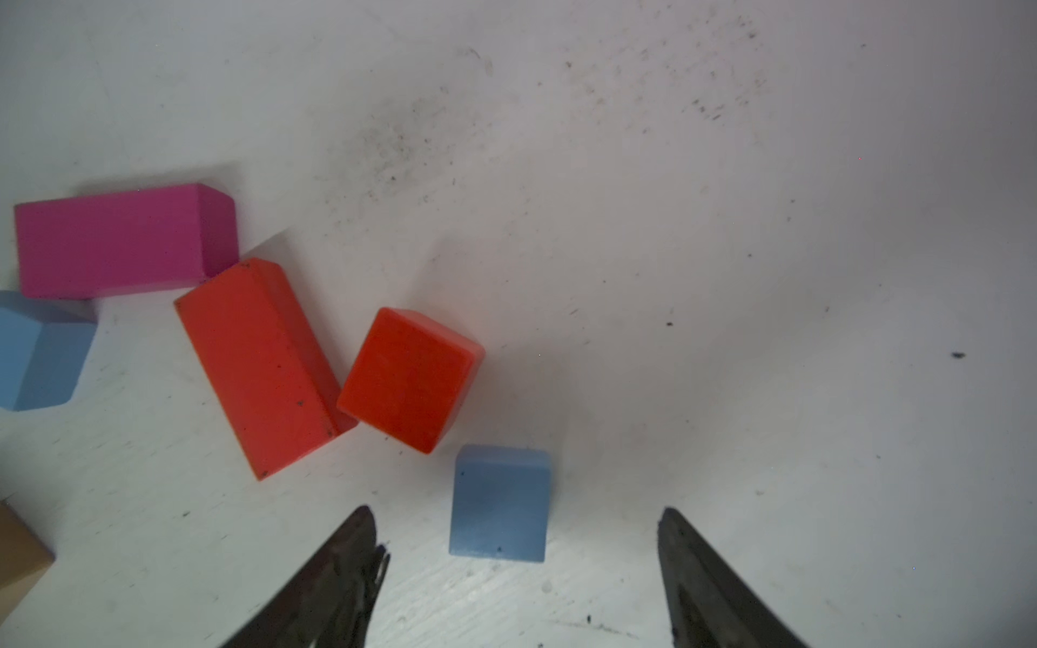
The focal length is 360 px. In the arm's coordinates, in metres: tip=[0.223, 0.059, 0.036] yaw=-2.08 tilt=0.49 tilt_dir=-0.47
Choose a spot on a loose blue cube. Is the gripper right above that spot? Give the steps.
Loose blue cube: pixel (502, 501)
Spot straight below the gripper: (523, 497)
Error right in the image ≈ -0.007 m
Error up in the image ≈ -0.002 m
Image right, in the arm's axes = (cos(yaw), sin(yaw)) = (cos(-2.08), sin(-2.08)) = (-0.487, -0.873)
Image up, in the arm's axes = (-sin(yaw), cos(yaw)) = (0.873, -0.487)
Move = error right · image right + error up · image up = -0.007 · (-0.487, -0.873) + (-0.002) · (0.873, -0.487) = (0.002, 0.007) m
Target = tip + move = (0.223, 0.059) + (0.002, 0.007) = (0.225, 0.066) m
Distance to move = √(0.002² + 0.007²) = 0.007 m
Lined up (within 0.02 m)? 0.007 < 0.02, so yes
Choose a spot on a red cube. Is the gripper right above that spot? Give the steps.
Red cube: pixel (409, 378)
Spot straight below the gripper: (523, 497)
Error right in the image ≈ -0.033 m
Error up in the image ≈ 0.035 m
Image right, in the arm's axes = (cos(yaw), sin(yaw)) = (cos(-2.08), sin(-2.08)) = (-0.487, -0.873)
Image up, in the arm's axes = (-sin(yaw), cos(yaw)) = (0.873, -0.487)
Move = error right · image right + error up · image up = -0.033 · (-0.487, -0.873) + 0.035 · (0.873, -0.487) = (0.047, 0.012) m
Target = tip + move = (0.223, 0.059) + (0.047, 0.012) = (0.270, 0.071) m
Distance to move = √(0.047² + 0.012²) = 0.049 m
Lined up (within 0.02 m)? 0.049 ≥ 0.02, so no
